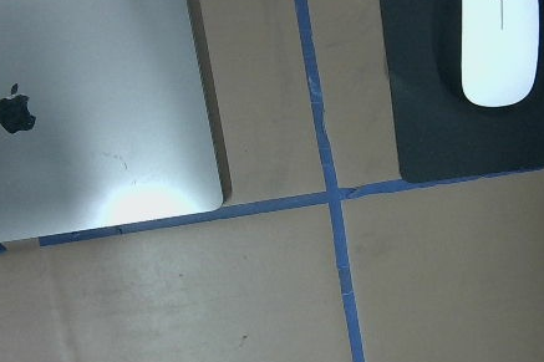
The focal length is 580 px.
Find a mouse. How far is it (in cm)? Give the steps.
Pixel: (499, 31)
Edge pixels: (461, 31), (538, 31)
Span in the image = 538 - 461 = 77 px
Physical span ≈ 5.8 cm
Distance from the camera = focal length × physical span / span in the image = 580 × 5.8 / 77 = 43.7 cm
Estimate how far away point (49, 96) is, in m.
0.459
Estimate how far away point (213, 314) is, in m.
0.494
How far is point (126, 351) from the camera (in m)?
0.501
